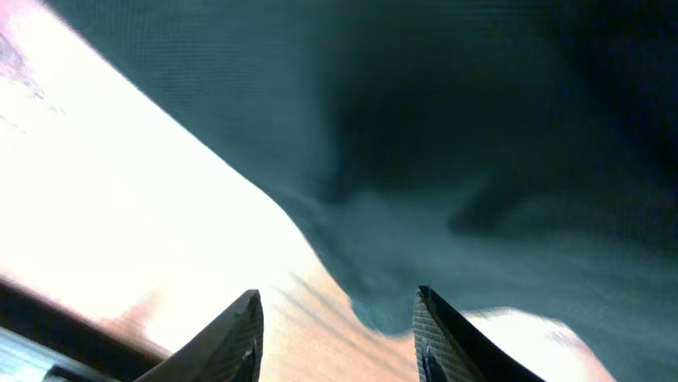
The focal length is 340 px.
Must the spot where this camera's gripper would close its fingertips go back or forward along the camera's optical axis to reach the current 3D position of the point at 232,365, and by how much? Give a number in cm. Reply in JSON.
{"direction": "back", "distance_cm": 2.5}

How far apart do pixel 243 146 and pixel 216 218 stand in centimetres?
3.6

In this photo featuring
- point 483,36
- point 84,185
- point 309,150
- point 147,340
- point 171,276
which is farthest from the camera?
point 147,340

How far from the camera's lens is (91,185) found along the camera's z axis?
5.40 inches

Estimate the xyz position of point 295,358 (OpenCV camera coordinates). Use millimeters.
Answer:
(-22, 92, 187)

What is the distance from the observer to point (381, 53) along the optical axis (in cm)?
9.5

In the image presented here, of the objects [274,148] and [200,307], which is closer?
[274,148]

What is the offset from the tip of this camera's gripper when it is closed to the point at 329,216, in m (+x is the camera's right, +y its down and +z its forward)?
(-0.002, -0.024, 0.036)

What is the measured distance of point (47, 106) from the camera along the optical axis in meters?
0.120

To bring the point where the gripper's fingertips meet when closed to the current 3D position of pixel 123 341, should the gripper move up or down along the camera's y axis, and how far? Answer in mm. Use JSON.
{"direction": "down", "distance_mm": 55}

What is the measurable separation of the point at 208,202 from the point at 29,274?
12.4cm

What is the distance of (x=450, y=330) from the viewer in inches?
2.71

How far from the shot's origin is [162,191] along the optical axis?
0.440ft

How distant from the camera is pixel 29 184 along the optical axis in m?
0.142

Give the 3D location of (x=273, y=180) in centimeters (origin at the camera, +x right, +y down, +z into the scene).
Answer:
(-2.2, -0.3, 12.5)

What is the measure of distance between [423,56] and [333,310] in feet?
0.384

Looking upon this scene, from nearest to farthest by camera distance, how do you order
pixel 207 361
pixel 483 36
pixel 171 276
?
pixel 207 361
pixel 483 36
pixel 171 276

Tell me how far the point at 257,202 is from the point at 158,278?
0.075 m

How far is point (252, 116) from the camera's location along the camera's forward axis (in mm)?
112

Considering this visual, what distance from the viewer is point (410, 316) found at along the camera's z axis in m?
0.155

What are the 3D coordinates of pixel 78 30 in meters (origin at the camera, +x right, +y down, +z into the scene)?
(-0.078, -0.049, 0.104)

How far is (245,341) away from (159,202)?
0.273 feet

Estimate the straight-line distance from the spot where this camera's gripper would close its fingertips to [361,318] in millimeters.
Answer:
74

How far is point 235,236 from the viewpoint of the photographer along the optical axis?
14.2 cm

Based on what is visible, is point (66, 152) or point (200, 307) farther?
point (200, 307)

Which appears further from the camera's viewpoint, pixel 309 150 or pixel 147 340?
pixel 147 340

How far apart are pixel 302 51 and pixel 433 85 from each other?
0.127 ft
